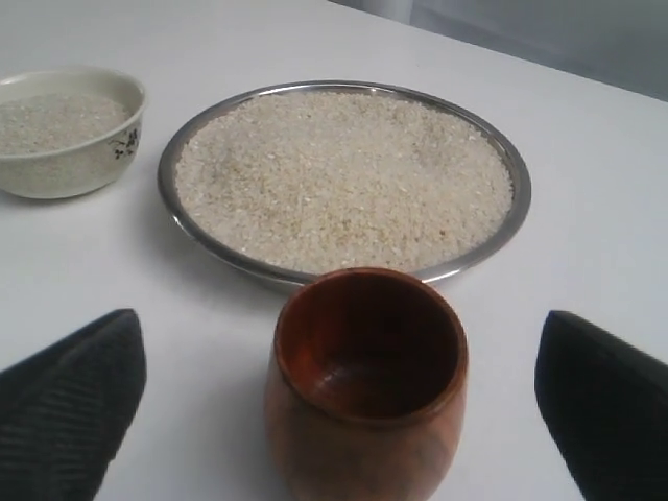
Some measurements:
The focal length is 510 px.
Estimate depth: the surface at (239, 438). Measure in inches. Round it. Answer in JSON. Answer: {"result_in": 9}
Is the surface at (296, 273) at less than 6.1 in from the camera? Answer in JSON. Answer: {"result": false}
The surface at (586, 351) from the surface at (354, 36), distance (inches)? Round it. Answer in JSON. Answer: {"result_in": 23}
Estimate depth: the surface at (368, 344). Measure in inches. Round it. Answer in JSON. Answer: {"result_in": 9}
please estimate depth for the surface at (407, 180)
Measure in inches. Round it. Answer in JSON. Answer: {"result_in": 12}
